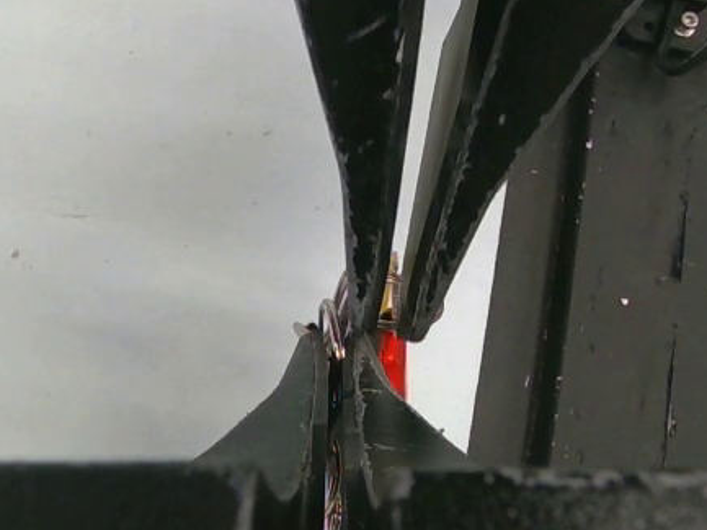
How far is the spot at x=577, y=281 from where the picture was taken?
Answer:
I'd estimate 34 centimetres.
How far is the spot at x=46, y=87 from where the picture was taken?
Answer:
I'd estimate 34 centimetres.
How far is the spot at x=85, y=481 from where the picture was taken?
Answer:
I'd estimate 3 centimetres.
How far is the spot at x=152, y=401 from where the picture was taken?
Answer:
I'd estimate 31 centimetres.
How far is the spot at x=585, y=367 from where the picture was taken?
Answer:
I'd estimate 33 centimetres.
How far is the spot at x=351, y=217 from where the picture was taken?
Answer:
I'd estimate 11 centimetres.
